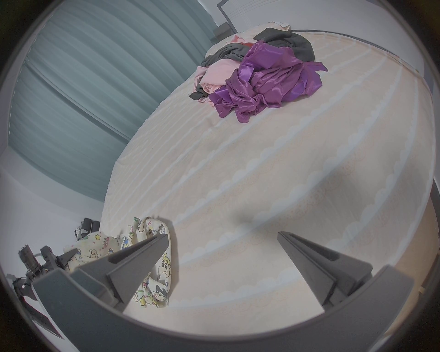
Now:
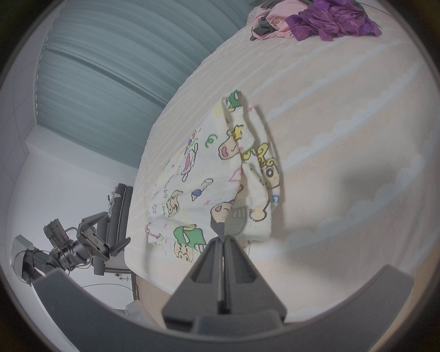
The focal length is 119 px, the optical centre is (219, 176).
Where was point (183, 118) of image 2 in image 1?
[135, 179]
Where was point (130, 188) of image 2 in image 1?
[96, 223]
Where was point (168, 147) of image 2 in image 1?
[124, 206]
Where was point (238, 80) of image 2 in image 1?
[169, 162]
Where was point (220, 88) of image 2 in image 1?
[158, 163]
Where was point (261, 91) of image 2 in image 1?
[177, 189]
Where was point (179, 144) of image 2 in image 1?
[131, 210]
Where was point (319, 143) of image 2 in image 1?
[196, 253]
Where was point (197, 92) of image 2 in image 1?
[147, 151]
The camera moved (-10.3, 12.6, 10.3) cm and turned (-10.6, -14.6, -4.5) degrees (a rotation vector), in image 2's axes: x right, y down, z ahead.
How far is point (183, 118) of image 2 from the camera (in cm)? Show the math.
In image 1: (135, 179)
Lens distortion: too large to triangulate
Estimated depth ≈ 42.8 cm
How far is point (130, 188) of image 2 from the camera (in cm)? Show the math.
In image 1: (96, 223)
Lens distortion: too large to triangulate
Estimated depth ≈ 199.7 cm
